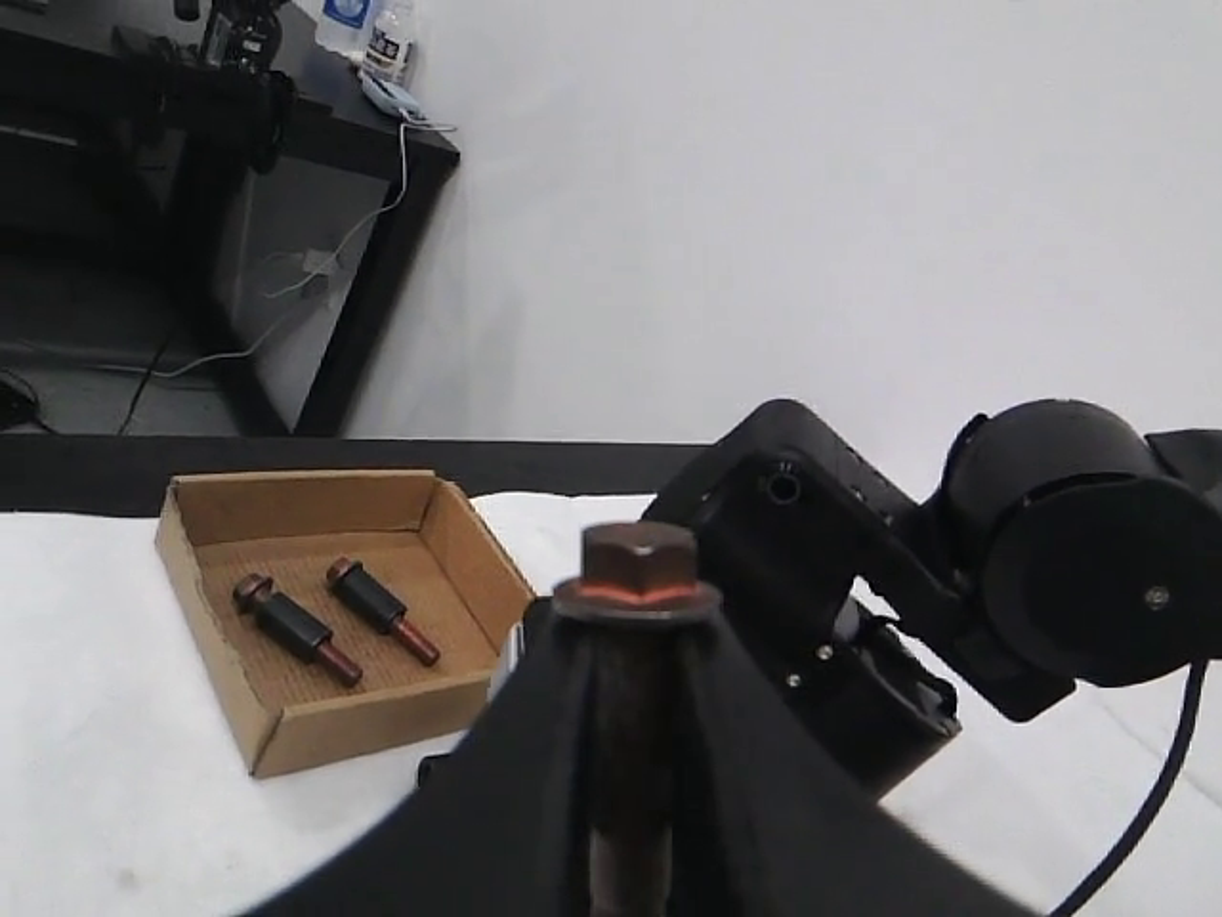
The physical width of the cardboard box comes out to 16.4 centimeters.
